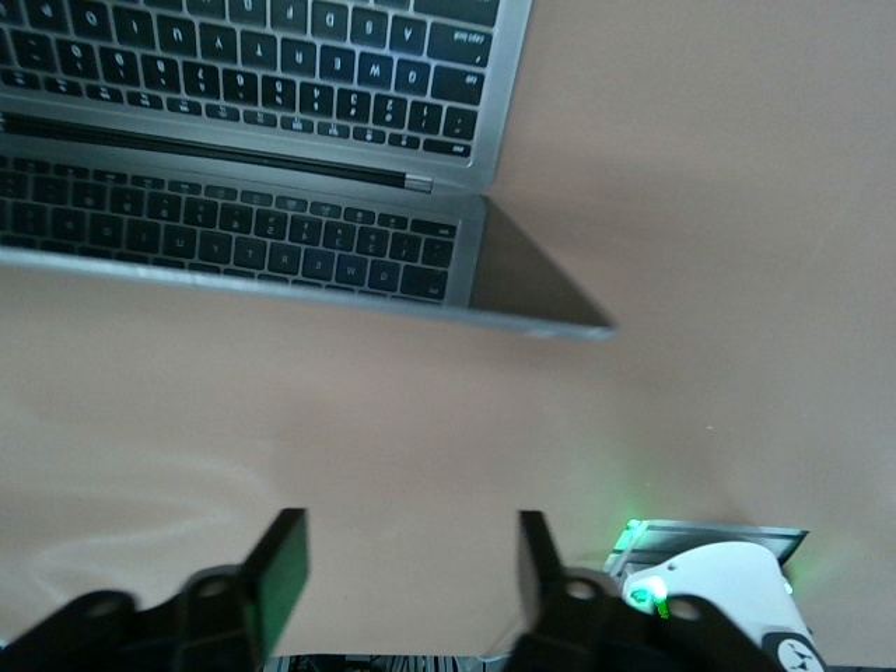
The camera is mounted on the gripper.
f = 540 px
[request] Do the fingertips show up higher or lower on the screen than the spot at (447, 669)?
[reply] Higher.
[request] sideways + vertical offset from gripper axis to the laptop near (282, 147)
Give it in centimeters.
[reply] 7.9 centimetres left, then 14.7 centimetres up.
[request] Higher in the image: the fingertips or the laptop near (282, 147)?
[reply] The laptop near (282, 147).
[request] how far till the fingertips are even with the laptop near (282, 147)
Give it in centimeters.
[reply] ~14.5 centimetres.
